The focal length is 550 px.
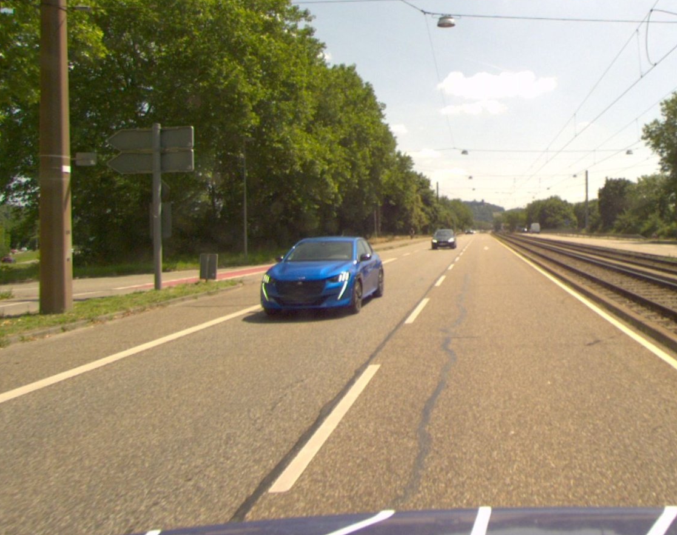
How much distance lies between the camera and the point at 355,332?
9592 mm

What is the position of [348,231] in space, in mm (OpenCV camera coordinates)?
(1769, -3920, 60989)

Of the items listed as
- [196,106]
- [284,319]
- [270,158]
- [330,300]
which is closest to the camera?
[330,300]

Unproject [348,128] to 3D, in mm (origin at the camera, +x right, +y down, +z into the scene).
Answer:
(1127, -10165, 40914)

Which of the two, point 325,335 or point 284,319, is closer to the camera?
point 325,335

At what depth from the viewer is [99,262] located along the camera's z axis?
33111mm

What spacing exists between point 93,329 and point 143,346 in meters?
2.21

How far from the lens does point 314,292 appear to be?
1011 centimetres

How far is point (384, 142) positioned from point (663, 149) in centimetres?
3152

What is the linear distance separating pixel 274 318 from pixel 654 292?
945cm

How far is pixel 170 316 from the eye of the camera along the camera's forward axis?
13.0m

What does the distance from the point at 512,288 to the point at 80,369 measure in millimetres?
9856

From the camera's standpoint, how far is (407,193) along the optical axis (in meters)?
67.3

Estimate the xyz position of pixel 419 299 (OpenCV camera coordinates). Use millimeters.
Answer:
(2030, 755, 13165)

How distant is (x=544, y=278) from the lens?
16420 mm

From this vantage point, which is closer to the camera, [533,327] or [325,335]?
[533,327]

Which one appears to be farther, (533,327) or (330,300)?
(330,300)

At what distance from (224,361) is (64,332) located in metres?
4.22

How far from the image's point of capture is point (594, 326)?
8.29 metres

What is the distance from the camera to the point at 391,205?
73.4 m

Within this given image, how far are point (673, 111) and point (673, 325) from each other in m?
59.9

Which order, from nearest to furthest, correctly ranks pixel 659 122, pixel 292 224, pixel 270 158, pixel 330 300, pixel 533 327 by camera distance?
1. pixel 533 327
2. pixel 330 300
3. pixel 270 158
4. pixel 292 224
5. pixel 659 122

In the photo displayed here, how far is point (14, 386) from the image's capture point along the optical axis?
776 centimetres
